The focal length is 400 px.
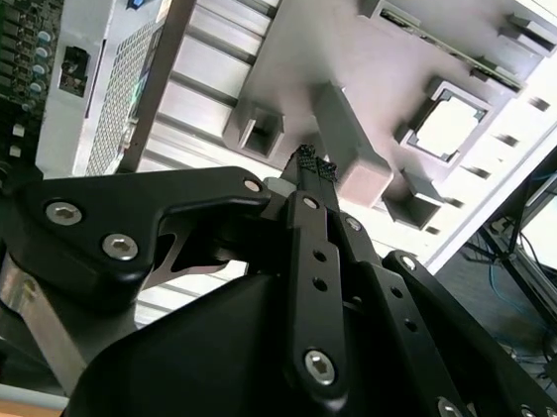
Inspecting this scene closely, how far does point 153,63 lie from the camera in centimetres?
30.3

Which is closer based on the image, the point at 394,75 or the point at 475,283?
the point at 394,75

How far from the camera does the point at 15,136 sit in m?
0.311

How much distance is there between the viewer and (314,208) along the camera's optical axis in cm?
11.9

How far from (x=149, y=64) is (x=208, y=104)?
0.062 meters

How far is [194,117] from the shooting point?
1.133 feet

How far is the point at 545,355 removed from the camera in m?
1.990

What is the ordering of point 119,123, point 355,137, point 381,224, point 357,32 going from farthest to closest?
point 381,224 > point 357,32 > point 119,123 > point 355,137

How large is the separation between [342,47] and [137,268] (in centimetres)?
29.0

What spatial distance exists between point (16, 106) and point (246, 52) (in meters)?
0.188

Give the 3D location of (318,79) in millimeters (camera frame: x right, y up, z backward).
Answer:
(33, 108, -327)

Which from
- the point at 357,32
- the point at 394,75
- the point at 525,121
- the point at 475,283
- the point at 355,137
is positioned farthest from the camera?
the point at 475,283

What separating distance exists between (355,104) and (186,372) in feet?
1.031

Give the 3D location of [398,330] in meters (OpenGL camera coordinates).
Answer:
(0.025, -0.025, -0.081)

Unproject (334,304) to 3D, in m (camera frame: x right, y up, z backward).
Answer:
(0.011, -0.020, -0.081)

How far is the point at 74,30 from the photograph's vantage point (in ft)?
0.481

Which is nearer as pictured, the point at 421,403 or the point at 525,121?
the point at 421,403

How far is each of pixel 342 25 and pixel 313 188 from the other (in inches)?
8.51

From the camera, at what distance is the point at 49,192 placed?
7.7 cm

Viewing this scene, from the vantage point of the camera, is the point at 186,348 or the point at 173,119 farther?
the point at 173,119

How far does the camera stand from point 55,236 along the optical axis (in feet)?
0.227

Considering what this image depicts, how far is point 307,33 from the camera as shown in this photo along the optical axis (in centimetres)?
30.6

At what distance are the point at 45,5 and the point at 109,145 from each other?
0.113 m
